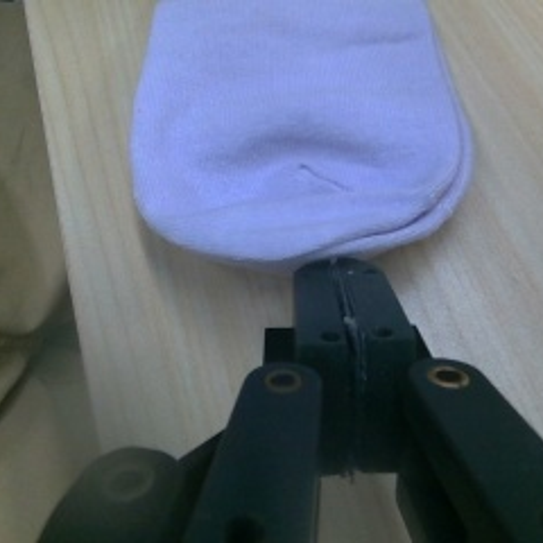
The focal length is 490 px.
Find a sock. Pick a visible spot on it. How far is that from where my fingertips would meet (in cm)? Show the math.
Where the fingertips would meet: at (330, 299), depth ≈ 11.2 cm
Sock: at (304, 141), depth ≈ 12.2 cm
Forward = object depth − fingertip depth = 12.2 − 11.2 = 1.0 cm
Right of the fingertips ≈ -0.6 cm
Down from the fingertips ≈ -3.9 cm
Distance = √(forward² + right² + down²) = √(1.0² + (-0.6)² + (-3.9)²) = 4.1 cm
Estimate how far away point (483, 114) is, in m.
0.137
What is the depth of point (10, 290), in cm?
22.7
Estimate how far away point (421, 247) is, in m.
0.123
